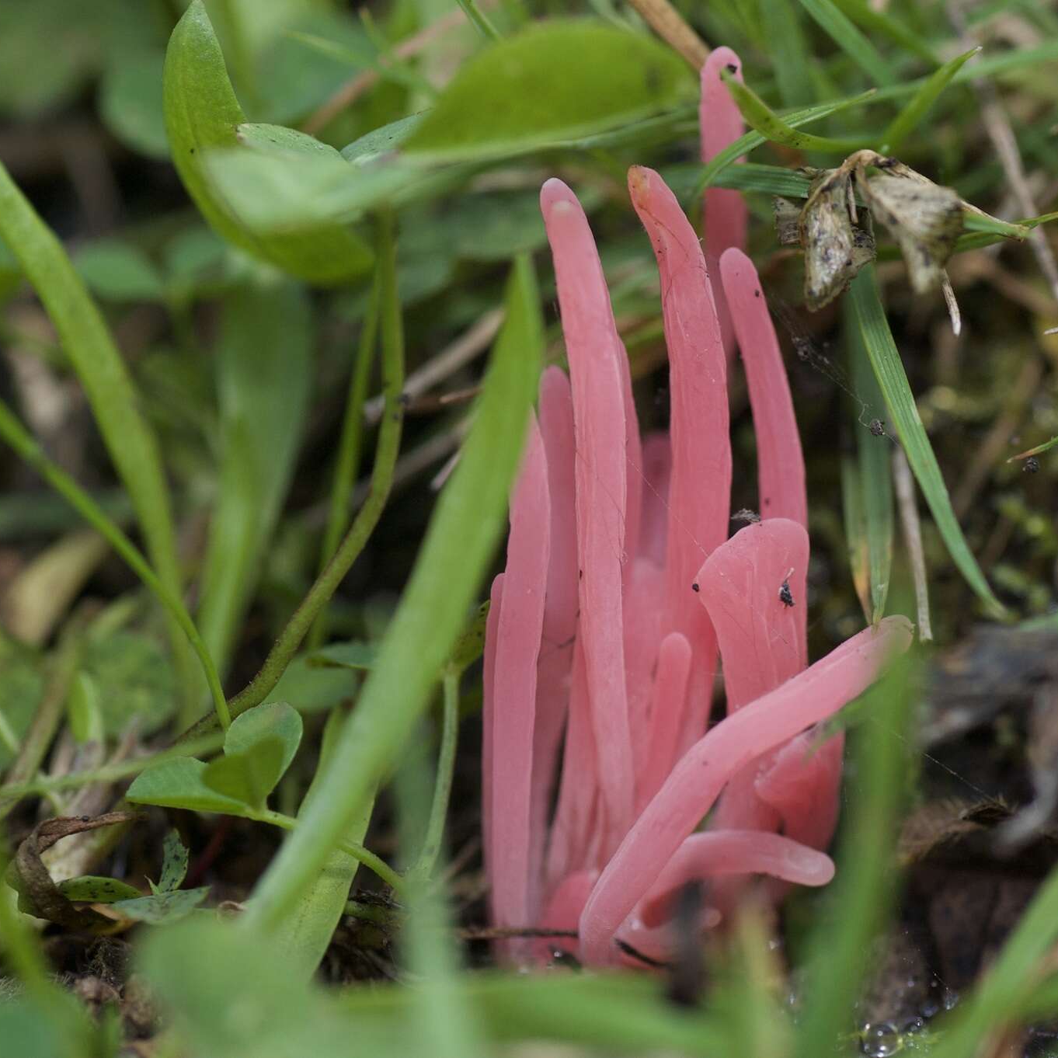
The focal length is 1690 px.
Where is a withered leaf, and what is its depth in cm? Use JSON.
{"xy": [831, 239], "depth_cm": 15.0}
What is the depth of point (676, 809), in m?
0.143
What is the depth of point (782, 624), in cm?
14.8
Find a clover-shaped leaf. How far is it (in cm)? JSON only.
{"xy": [231, 770], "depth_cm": 13.4}
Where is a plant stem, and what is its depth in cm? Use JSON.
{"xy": [363, 513], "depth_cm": 16.6}
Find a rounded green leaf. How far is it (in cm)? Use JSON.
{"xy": [551, 86], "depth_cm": 12.8}
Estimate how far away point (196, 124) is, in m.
0.158
